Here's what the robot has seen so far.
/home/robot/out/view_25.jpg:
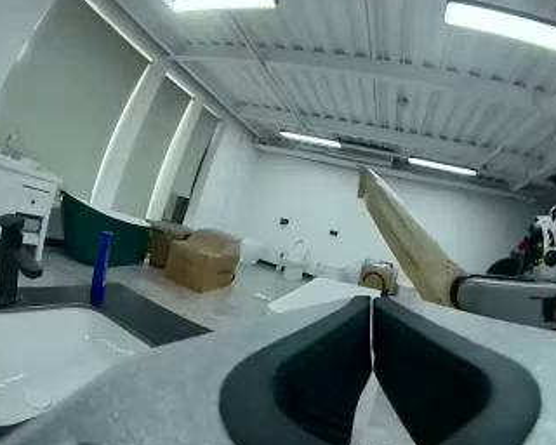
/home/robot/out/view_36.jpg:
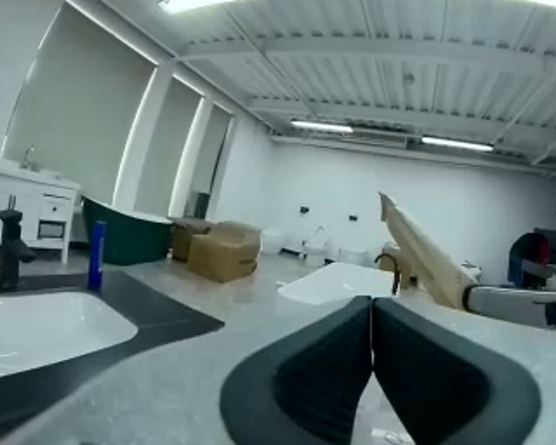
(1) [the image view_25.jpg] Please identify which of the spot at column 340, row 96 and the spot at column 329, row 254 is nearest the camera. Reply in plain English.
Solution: The nearer to the camera, of the spot at column 340, row 96 and the spot at column 329, row 254, is the spot at column 340, row 96.
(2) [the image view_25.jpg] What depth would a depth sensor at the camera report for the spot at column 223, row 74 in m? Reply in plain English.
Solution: The distance between the camera and the spot at column 223, row 74 comes out to 3.79 meters.
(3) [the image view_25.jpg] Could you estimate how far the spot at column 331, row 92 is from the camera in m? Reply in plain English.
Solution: From the lens, the spot at column 331, row 92 is about 3.31 meters away.
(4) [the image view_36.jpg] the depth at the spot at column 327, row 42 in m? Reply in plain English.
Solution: The range from the camera to the spot at column 327, row 42 is 2.34 meters.
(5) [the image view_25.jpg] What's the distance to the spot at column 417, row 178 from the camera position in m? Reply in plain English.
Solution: The estimated depth of the spot at column 417, row 178 from the camera is 4.35 meters.
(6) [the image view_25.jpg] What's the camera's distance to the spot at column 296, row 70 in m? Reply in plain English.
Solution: The camera sees the spot at column 296, row 70 at a depth of 3.02 meters.
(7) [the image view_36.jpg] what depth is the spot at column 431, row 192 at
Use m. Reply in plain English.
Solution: By my estimate, the spot at column 431, row 192 is 4.26 meters from the camera.
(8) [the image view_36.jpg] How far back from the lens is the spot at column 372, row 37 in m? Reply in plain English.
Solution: Seen from the camera, the spot at column 372, row 37 lies at a depth of 2.10 meters.
